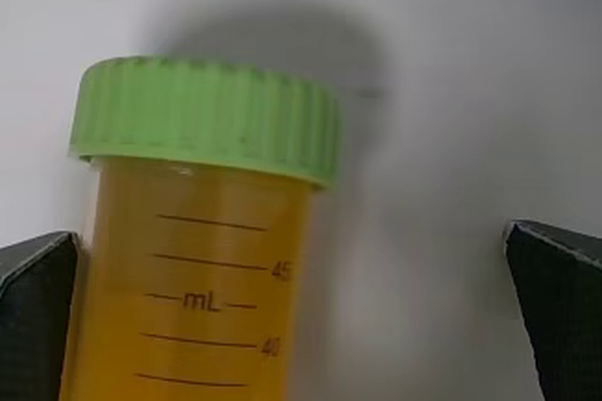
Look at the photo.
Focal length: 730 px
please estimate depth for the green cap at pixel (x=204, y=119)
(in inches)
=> 3.5 inches.
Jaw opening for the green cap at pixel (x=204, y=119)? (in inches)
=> 0.5 inches.
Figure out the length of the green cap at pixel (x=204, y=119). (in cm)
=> 3.6 centimeters.
